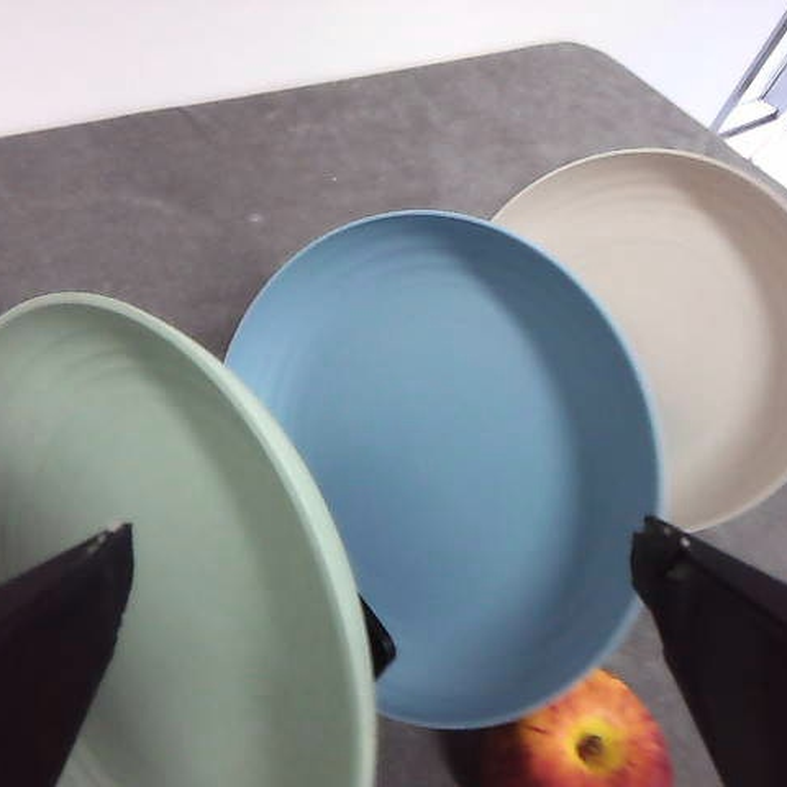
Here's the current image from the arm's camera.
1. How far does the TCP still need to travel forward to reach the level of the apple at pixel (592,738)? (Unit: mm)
111 millimeters
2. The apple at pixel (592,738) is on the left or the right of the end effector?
Right
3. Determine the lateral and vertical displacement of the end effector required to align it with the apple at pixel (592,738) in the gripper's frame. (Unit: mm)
80 millimeters right, 156 millimeters down
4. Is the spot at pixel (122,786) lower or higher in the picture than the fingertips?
Lower
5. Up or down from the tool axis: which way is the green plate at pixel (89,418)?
Down
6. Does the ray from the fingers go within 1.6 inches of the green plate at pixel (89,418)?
No
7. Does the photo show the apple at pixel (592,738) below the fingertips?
Yes
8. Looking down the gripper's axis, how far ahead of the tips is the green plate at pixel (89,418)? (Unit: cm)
11.5 centimeters
